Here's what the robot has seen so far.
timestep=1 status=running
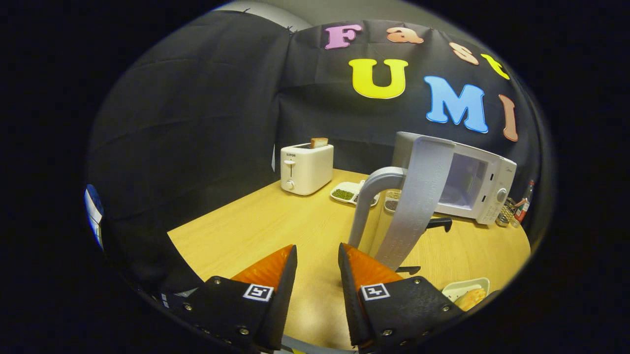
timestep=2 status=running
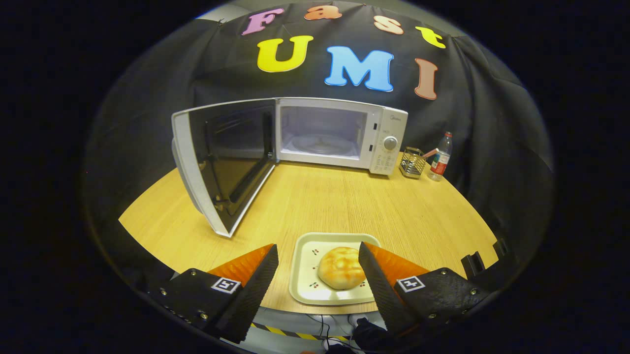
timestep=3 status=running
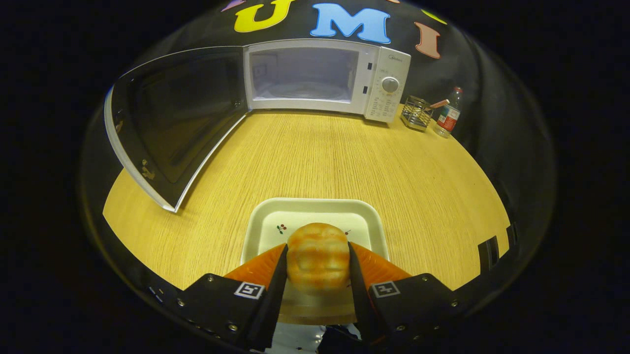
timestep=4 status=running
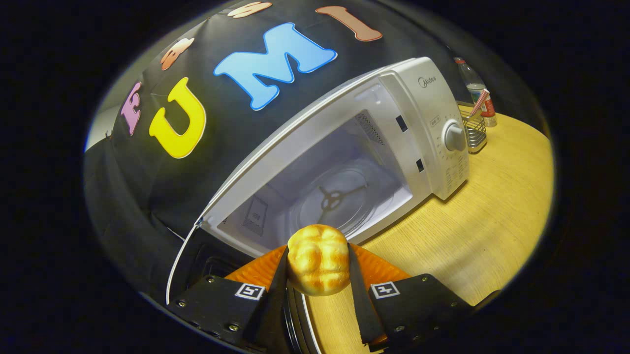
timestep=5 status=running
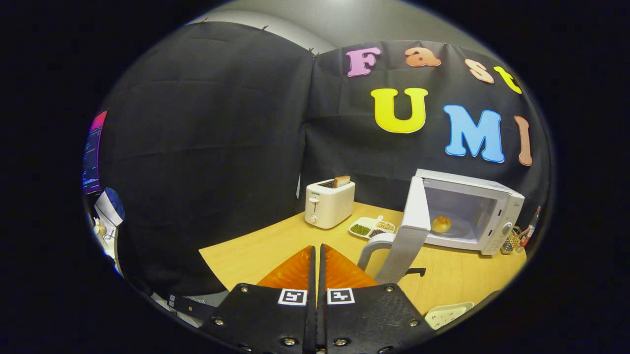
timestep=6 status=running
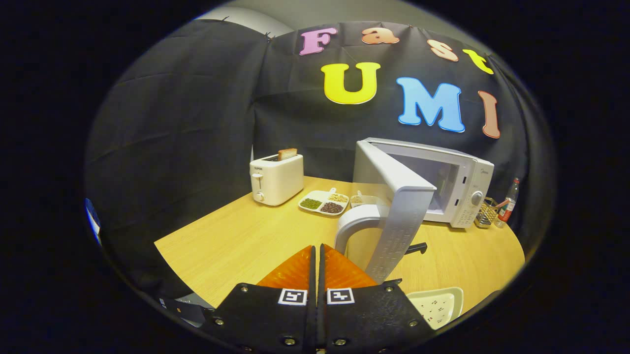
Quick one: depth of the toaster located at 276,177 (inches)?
It's roughly 18.8 inches from the lens.
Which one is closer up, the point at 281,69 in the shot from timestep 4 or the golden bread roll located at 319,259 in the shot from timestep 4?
Should be the golden bread roll located at 319,259 in the shot from timestep 4.
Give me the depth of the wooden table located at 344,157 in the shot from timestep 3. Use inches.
It's about 10.7 inches away.
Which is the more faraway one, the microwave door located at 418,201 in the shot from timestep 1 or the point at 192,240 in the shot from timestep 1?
My answer is the point at 192,240 in the shot from timestep 1.
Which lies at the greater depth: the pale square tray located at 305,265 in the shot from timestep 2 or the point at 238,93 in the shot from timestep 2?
The point at 238,93 in the shot from timestep 2 lies farther out.
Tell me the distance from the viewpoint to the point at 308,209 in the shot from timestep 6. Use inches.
It's roughly 19.6 inches from the lens.
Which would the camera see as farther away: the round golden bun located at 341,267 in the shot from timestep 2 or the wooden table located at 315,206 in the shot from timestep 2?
My answer is the wooden table.
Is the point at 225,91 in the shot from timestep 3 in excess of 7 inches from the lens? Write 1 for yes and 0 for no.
1
